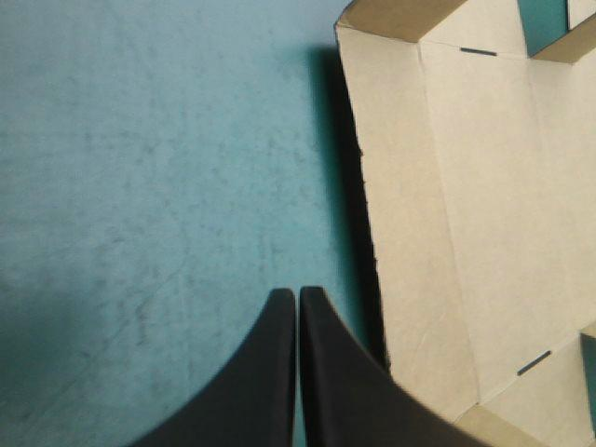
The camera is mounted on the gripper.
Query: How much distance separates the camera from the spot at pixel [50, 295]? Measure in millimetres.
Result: 188 millimetres
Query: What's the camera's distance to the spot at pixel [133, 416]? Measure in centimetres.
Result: 20.1 centimetres
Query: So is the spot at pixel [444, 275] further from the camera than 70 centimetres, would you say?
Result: No
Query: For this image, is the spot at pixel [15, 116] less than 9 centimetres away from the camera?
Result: No
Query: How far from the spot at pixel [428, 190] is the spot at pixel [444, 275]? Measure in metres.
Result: 0.061 metres
